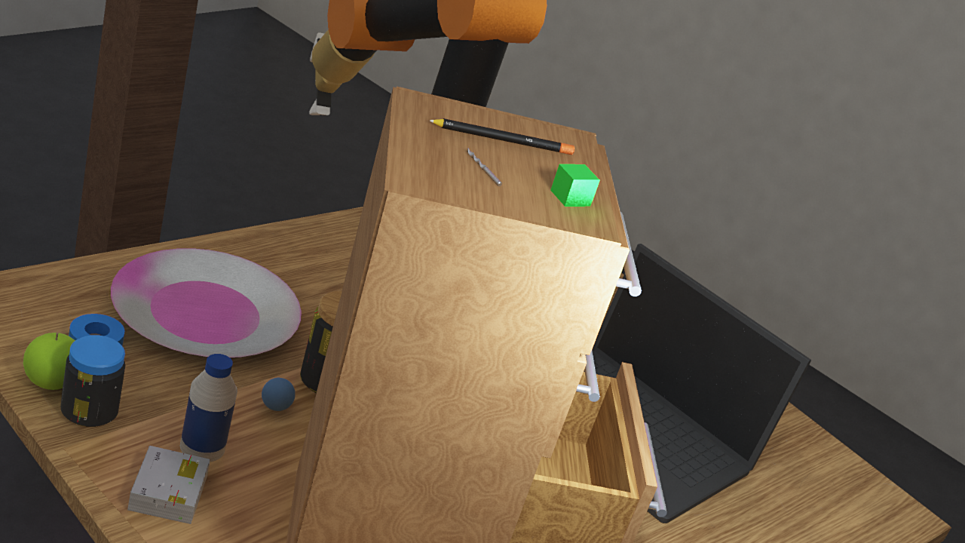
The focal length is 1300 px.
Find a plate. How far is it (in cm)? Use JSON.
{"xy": [206, 302], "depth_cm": 182.5}
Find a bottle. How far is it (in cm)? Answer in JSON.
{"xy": [209, 409], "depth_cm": 151.3}
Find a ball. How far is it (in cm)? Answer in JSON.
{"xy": [278, 394], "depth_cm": 164.5}
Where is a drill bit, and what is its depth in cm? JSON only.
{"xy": [485, 168], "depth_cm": 121.0}
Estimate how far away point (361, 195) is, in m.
4.176
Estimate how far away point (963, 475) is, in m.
3.723
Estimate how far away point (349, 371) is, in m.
1.228
